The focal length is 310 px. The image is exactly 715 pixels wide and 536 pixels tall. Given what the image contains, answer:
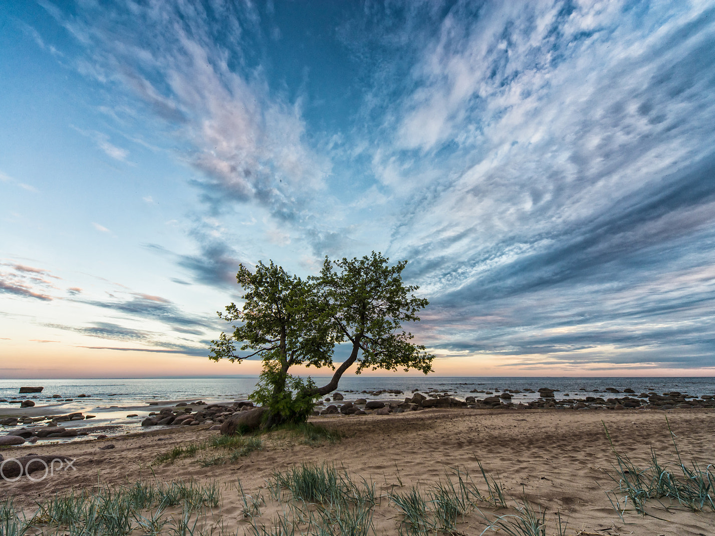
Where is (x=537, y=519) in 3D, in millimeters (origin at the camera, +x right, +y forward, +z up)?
(2061, 3624, -2929)

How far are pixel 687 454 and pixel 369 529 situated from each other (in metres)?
10.5

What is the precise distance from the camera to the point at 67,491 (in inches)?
298

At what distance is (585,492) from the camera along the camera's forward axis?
208 inches

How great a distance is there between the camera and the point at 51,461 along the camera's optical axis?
10.7 metres

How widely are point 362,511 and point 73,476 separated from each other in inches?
420

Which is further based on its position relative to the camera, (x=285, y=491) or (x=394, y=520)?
(x=285, y=491)

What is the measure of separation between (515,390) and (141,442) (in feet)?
217

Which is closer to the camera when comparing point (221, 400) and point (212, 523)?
point (212, 523)

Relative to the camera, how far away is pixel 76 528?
4173 mm

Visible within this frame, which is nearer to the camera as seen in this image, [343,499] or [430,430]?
[343,499]

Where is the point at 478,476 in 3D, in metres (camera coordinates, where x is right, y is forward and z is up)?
(2.50, 6.52, -4.38)

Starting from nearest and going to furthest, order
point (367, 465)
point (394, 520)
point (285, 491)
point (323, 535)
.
point (323, 535) → point (394, 520) → point (285, 491) → point (367, 465)

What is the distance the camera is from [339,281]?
16.3m

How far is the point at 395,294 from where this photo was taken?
15732 millimetres

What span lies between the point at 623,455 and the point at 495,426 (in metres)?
8.26

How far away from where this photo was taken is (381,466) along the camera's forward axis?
26.2 ft

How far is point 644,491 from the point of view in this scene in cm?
453

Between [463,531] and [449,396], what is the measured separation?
47282 millimetres

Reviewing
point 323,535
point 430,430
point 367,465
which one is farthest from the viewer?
point 430,430

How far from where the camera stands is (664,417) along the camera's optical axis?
1883cm

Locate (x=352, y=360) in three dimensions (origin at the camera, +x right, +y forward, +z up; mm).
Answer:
(-302, 16411, -4963)

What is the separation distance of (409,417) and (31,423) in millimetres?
30241
